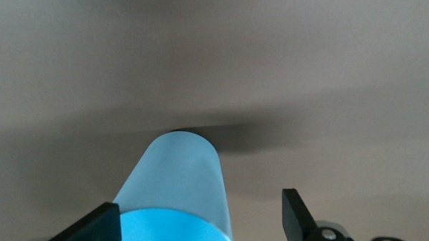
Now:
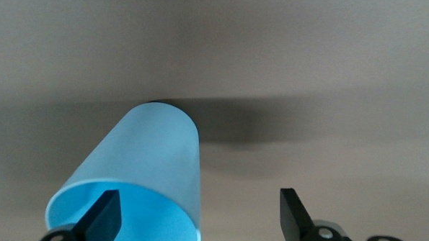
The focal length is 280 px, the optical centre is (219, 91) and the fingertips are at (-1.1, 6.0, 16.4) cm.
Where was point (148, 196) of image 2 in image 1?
[176, 218]
